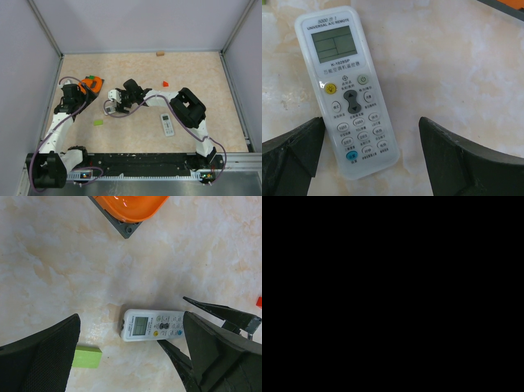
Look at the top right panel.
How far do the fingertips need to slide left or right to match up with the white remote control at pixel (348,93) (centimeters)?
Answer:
Left 1.6 cm.
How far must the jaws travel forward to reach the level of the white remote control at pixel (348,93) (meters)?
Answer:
~0.009 m.
